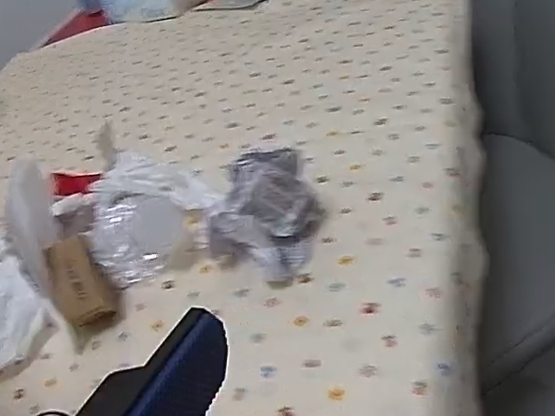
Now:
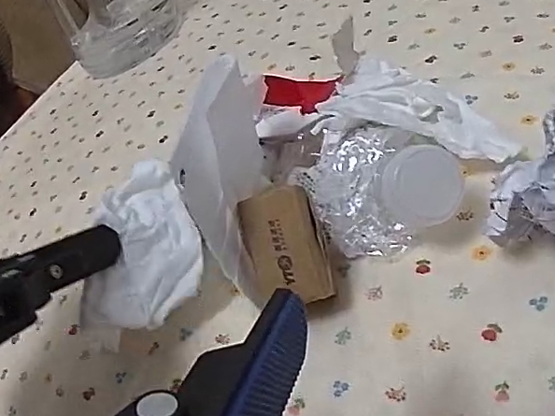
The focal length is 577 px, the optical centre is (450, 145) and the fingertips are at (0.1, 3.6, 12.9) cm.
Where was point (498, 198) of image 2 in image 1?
[205, 228]
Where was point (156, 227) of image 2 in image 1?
[5, 290]
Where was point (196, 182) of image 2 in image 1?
[15, 236]
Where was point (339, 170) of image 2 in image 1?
[108, 229]
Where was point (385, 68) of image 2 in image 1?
[135, 157]
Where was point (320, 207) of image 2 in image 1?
[98, 255]
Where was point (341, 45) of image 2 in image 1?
[104, 145]
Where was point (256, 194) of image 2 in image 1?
[55, 244]
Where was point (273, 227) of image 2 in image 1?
[68, 264]
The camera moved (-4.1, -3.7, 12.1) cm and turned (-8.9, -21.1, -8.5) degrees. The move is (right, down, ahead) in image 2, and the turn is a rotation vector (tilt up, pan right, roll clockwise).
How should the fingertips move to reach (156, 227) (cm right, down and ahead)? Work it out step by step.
Match in image 1: (5, 290)
Lens distortion: too large to triangulate
Depth by eye ≈ 24.0 cm
Right of the camera ≈ -13.6 cm
Down from the camera ≈ 3.8 cm
From the fingertips = (right, down, depth) - fingertips = (-13.6, 3.8, 24.0) - (0.1, 3.6, 12.9) = (-13.7, 0.2, 11.1) cm
If I closed now, would that point be between the fingertips? no
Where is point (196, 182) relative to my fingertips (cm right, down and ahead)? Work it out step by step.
Match in image 1: (15, 236)
Lens distortion: too large to triangulate
Depth by eye ≈ 19.5 cm
Right of the camera ≈ -9.3 cm
Down from the camera ≈ 1.4 cm
From the fingertips = (right, down, depth) - fingertips = (-9.3, 1.4, 19.5) - (0.1, 3.6, 12.9) = (-9.4, -2.2, 6.6) cm
If I closed now, would that point be between the fingertips? no
